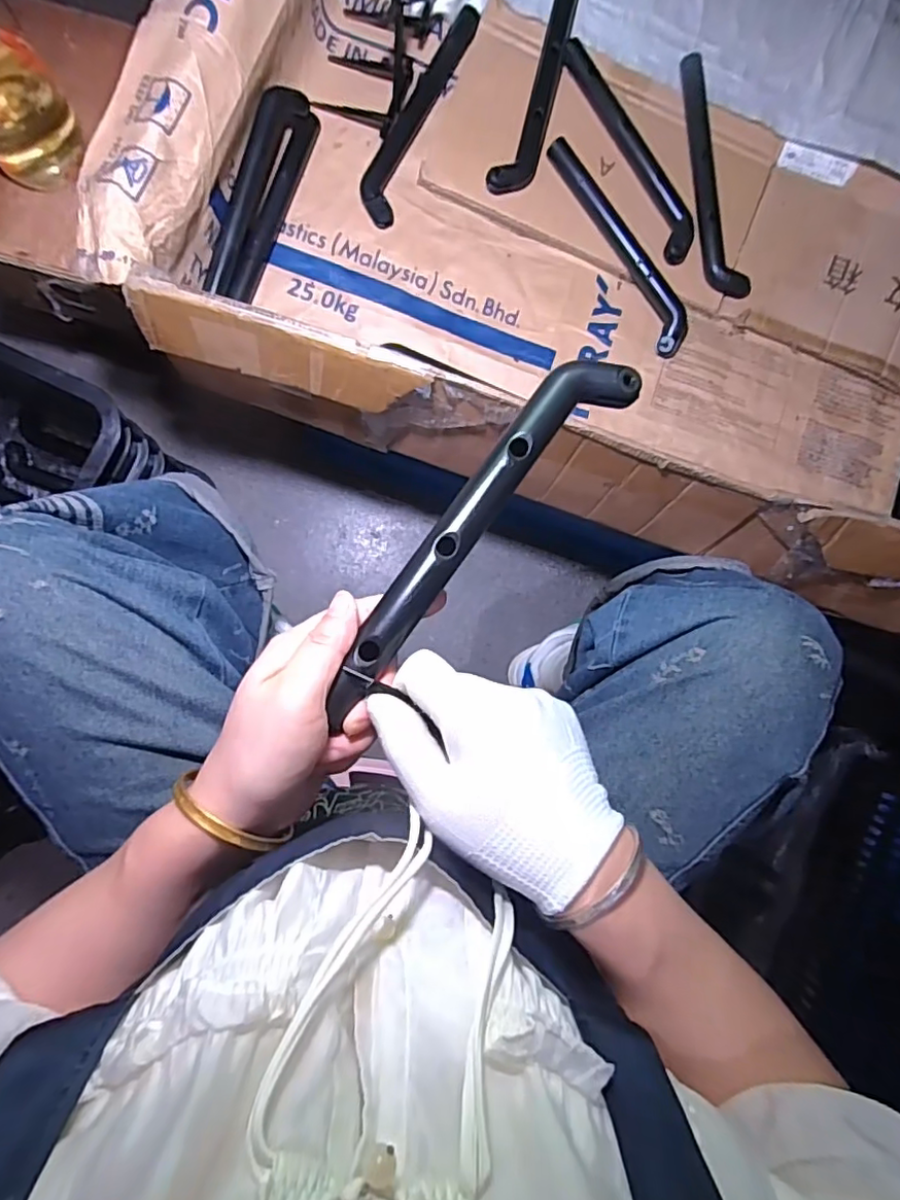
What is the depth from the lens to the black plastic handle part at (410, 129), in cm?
62.9
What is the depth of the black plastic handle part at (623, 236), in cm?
64.3
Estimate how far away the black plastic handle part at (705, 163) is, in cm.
63.9
